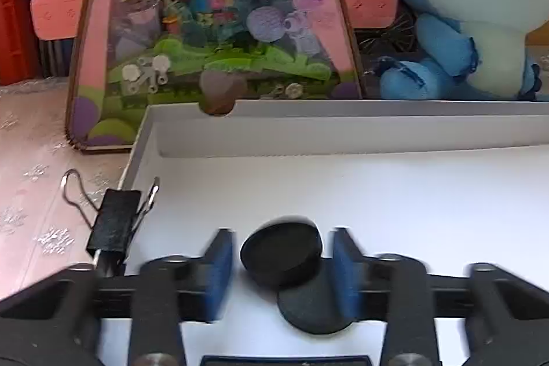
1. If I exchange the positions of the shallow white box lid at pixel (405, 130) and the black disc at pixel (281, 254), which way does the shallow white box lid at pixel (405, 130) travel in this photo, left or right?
left
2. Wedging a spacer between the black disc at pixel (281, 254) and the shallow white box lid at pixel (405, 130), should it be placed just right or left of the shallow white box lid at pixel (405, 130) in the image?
left
